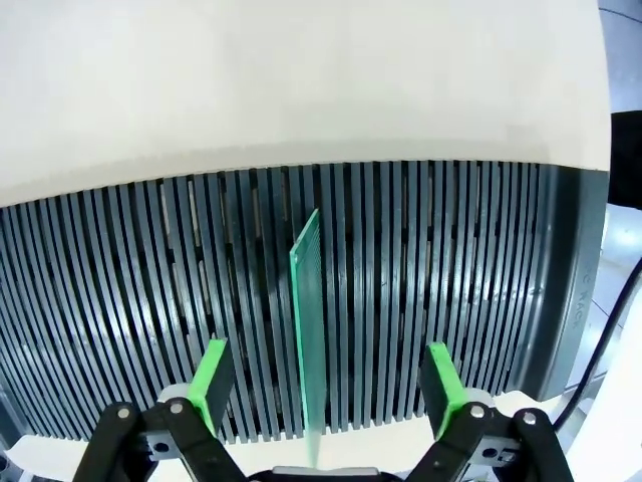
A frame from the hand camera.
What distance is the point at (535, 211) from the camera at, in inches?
Roughly 8.2 in

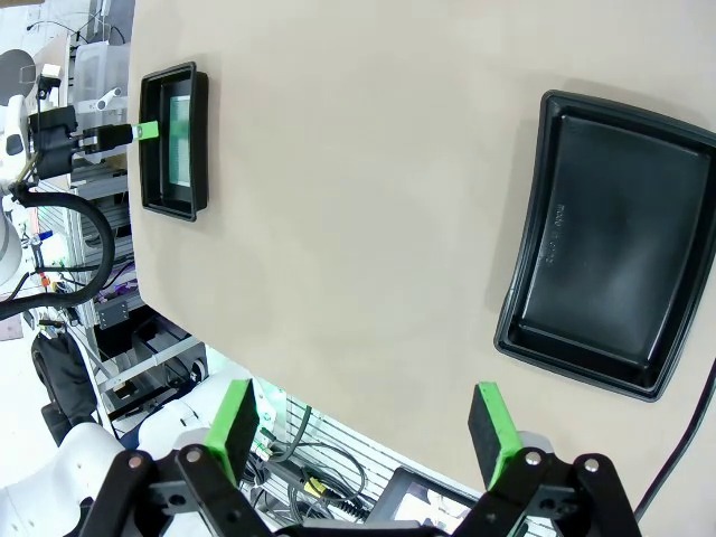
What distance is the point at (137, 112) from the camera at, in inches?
Roughly 20.4 in

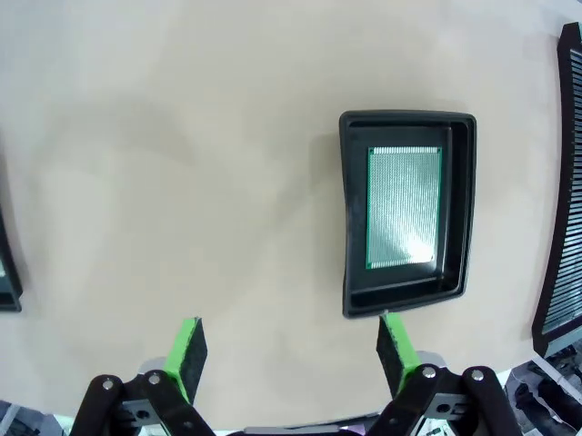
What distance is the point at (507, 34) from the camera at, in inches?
Roughly 10.7 in

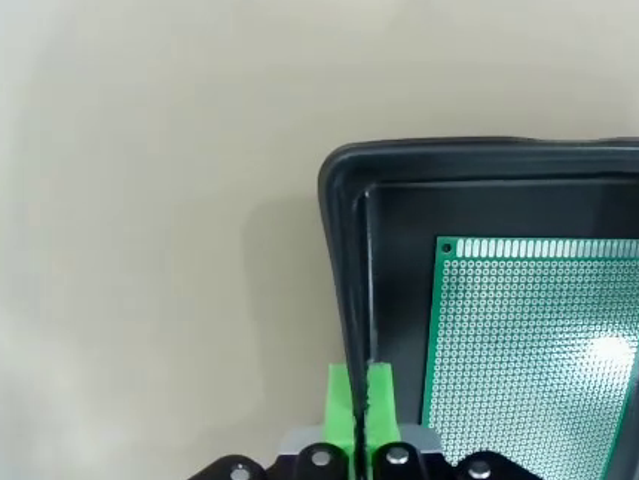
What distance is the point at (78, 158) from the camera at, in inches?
Roughly 6.0 in

